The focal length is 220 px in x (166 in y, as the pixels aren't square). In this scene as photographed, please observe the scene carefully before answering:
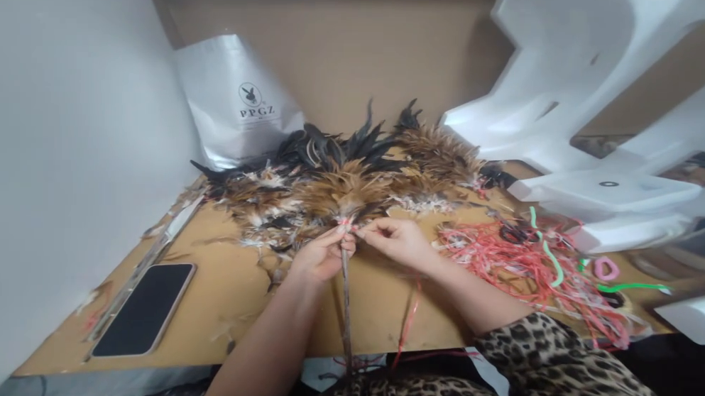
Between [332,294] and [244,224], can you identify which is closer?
[332,294]

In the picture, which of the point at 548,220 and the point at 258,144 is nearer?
the point at 548,220

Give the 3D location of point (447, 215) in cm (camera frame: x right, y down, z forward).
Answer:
(21.1, 5.3, 50.2)

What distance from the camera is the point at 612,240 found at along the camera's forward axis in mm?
381

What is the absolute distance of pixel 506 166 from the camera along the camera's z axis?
0.677 m

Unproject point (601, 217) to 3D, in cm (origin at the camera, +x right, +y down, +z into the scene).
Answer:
(42.9, 4.7, 39.6)

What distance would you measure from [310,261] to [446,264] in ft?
0.571

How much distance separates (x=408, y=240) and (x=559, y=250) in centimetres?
35.3

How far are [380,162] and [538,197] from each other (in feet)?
1.266

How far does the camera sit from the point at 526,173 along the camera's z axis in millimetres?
654

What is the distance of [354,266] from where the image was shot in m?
0.394

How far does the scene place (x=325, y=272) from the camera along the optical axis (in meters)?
0.298

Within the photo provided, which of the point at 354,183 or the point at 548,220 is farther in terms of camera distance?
the point at 548,220

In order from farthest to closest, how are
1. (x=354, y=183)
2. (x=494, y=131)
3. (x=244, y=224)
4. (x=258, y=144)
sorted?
1. (x=494, y=131)
2. (x=258, y=144)
3. (x=244, y=224)
4. (x=354, y=183)

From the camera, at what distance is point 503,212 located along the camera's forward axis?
0.507m

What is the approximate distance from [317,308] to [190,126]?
1.954 feet

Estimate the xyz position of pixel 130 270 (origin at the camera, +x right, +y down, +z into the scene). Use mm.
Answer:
(-392, 171, 375)

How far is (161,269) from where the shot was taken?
0.395m

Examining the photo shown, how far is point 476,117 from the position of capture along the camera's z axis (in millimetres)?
765

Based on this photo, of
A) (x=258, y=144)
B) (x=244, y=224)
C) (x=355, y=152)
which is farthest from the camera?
(x=258, y=144)

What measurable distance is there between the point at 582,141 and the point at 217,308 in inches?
40.57

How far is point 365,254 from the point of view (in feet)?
1.316

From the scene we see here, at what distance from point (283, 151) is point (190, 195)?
10.74 inches
